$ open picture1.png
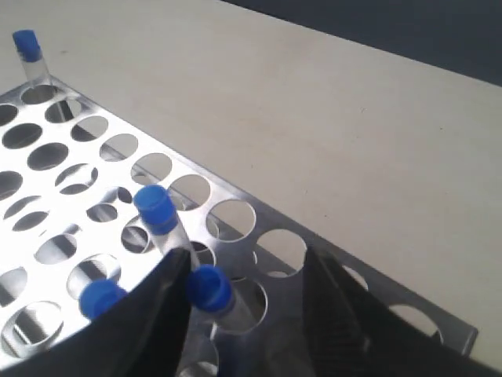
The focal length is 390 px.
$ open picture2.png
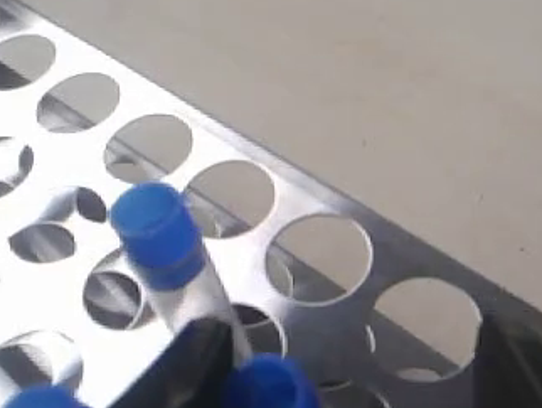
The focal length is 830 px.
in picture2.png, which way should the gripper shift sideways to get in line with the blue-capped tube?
left
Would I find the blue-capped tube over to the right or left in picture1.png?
left
